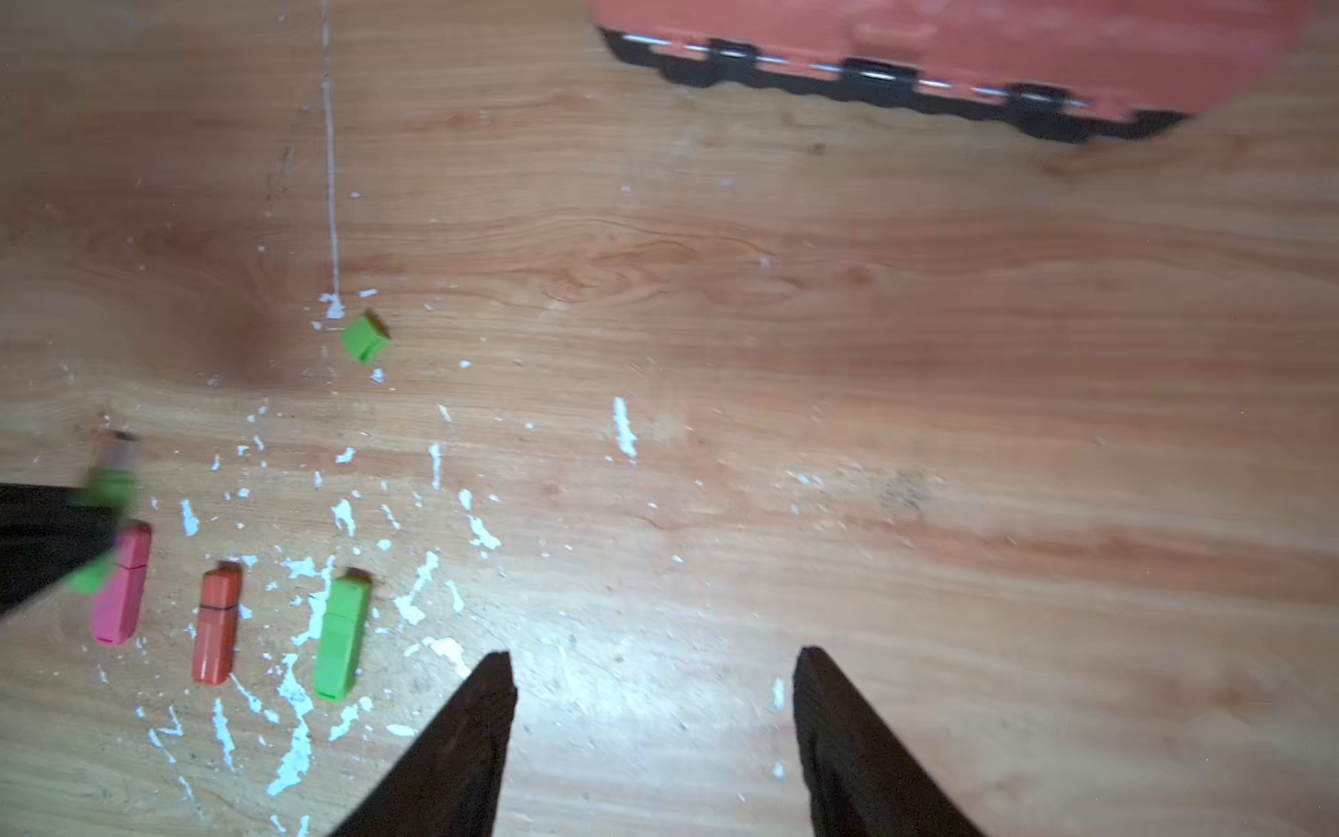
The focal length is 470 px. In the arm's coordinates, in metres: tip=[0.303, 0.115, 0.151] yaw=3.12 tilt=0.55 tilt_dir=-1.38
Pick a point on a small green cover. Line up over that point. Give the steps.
Small green cover: at (351, 591)
Going straight down, the gripper lands at: (695, 541)
Offset right in the picture ≈ -0.181 m
Offset up in the picture ≈ -0.029 m
Picture right, in the arm's axes = (cos(yaw), sin(yaw)) = (cos(3.12), sin(3.12)) = (-1.000, 0.022)
Picture up, in the arm's axes = (-sin(yaw), cos(yaw)) = (-0.022, -1.000)
Move = offset right × picture right + offset up × picture up = -0.181 × (-1.000, 0.022) + (-0.029) × (-0.022, -1.000) = (0.182, 0.025) m
Goal = tip + move = (0.303, 0.115) + (0.182, 0.025) = (0.485, 0.140) m
Distance to move = √(0.182² + 0.025²) = 0.184 m
Lined up before moving (within 0.02 m)? 0.184 ≥ 0.02, so no
